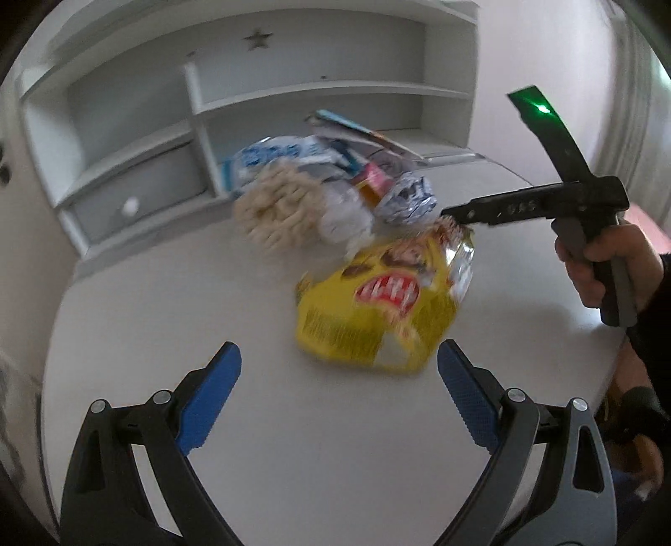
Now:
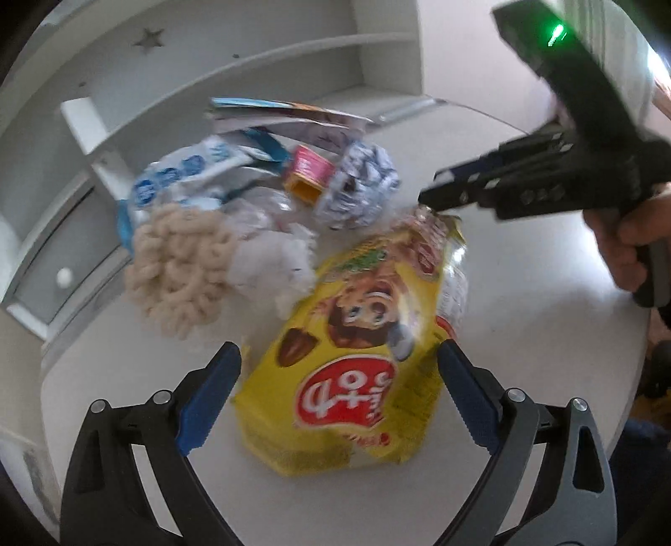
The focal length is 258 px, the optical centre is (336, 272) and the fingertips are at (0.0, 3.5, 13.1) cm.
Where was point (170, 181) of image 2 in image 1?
[274, 156]
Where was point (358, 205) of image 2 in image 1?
[406, 210]
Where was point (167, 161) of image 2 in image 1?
[274, 141]
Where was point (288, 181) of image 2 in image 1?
[358, 184]
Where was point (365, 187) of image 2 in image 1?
[413, 200]
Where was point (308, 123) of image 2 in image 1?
[379, 148]
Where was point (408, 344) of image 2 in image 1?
[428, 280]
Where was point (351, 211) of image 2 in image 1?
[401, 211]
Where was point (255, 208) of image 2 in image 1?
[336, 192]
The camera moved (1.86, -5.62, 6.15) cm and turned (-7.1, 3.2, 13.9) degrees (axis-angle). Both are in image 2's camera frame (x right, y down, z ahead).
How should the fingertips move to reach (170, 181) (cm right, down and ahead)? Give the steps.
Match in image 1: (274, 156)
Lens distortion: too large to triangulate
Estimated depth ≈ 15.1 cm
Right of the camera ≈ -12.0 cm
Down from the camera ≈ -6.6 cm
From the fingertips = (right, down, depth) - fingertips = (-12.0, -6.6, 15.1) - (0.0, 3.5, 13.1) = (-12.0, -10.1, 2.0) cm
Is that point where the fingertips would close? no
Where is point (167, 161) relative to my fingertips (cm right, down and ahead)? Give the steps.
Match in image 1: (274, 141)
Lens distortion: too large to triangulate
Estimated depth ≈ 14.5 cm
Right of the camera ≈ -12.2 cm
Down from the camera ≈ -8.1 cm
From the fingertips = (right, down, depth) - fingertips = (-12.2, -8.1, 14.5) - (0.0, 3.5, 13.1) = (-12.2, -11.6, 1.4) cm
Is that point where the fingertips would close? no
